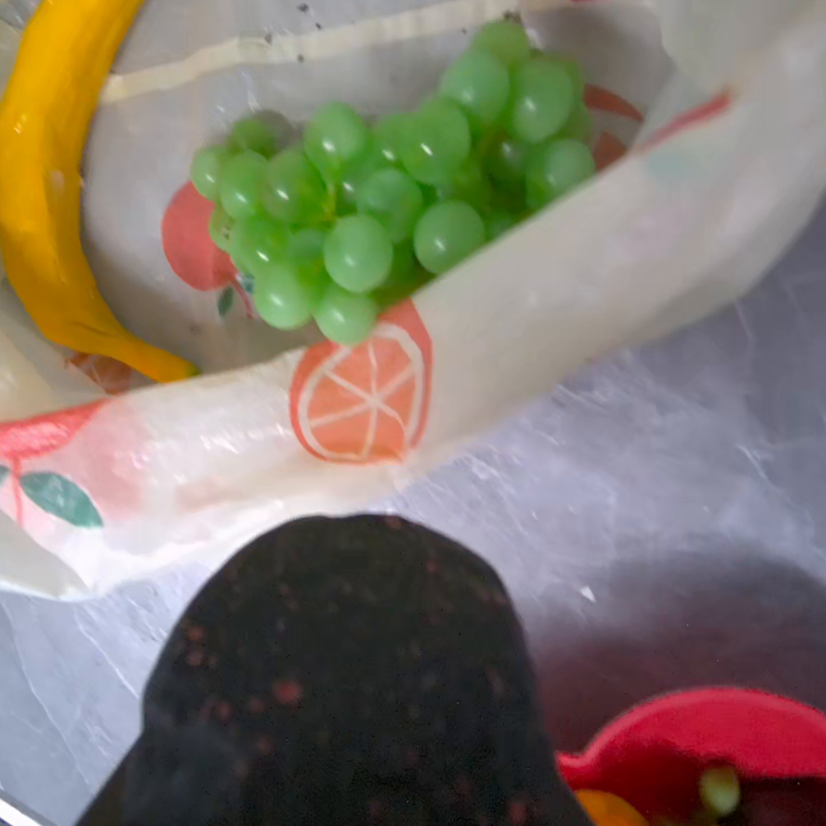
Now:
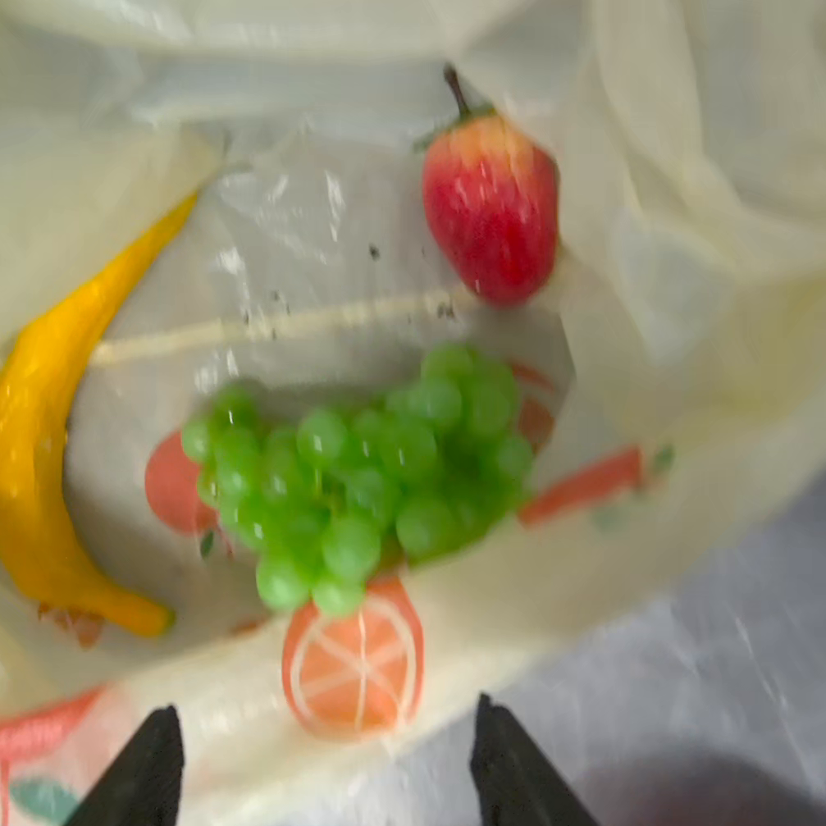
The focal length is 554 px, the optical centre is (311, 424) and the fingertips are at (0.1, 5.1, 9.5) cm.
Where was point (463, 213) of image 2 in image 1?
out of view
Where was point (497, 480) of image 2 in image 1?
[545, 197]
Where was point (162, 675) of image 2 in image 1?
[165, 392]
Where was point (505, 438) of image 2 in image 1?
[561, 141]
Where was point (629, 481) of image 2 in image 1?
[703, 117]
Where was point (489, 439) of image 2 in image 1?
[541, 144]
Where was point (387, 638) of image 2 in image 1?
[398, 367]
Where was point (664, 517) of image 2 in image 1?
[743, 137]
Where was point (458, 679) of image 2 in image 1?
[467, 394]
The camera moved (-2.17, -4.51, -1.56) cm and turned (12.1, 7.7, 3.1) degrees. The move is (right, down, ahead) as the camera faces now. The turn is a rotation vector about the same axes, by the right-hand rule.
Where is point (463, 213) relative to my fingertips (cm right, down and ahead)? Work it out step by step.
In image 1: out of view, so can't triangulate
Depth ≈ 20.9 cm
Right of the camera ≈ 5.7 cm
Down from the camera ≈ -7.4 cm
From the fingertips = (right, down, depth) - fingertips = (5.7, -7.4, 20.9) - (0.1, 5.1, 9.5) = (5.6, -12.5, 11.4) cm
Between the fingers? no
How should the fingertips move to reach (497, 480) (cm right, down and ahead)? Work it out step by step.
In image 1: (545, 197)
Lens distortion: small, but non-square pixels can throw off triangulation
Depth ≈ 18.7 cm
Right of the camera = (x - centre x) × depth / focal length = (497 - 311) × 18.7 / 554 = 6.3 cm
Down from the camera = (y - centre y) × depth / focal length = (480 - 424) × 18.7 / 554 = 1.9 cm
From the fingertips = (right, down, depth) - fingertips = (6.3, 1.9, 18.7) - (0.1, 5.1, 9.5) = (6.2, -3.2, 9.2) cm
Between the fingers? no
